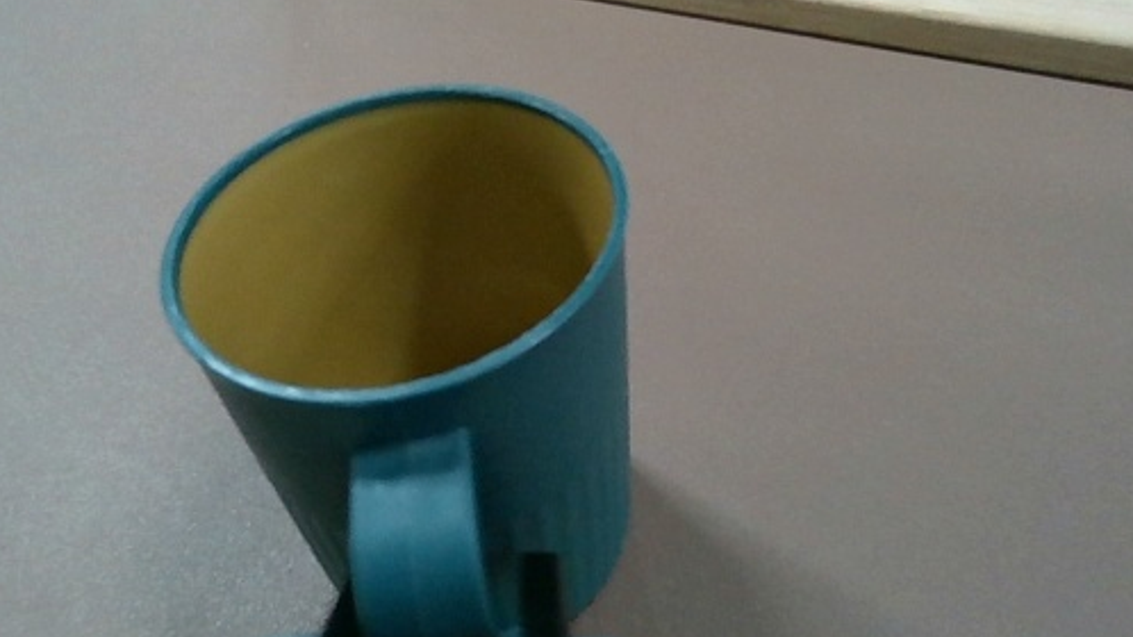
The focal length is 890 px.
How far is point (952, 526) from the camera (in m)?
0.202
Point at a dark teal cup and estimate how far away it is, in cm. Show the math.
Position in the image: (394, 285)
Edge pixels: (316, 113), (603, 586)
Span in the image = √((603 − 316)² + (586 − 113)²) = 553 px
Physical span ≈ 11.7 cm
Depth = focal length × physical span / span in the image = 890 × 11.7 / 553 = 18.8 cm
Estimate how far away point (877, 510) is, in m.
0.207
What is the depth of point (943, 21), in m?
0.333
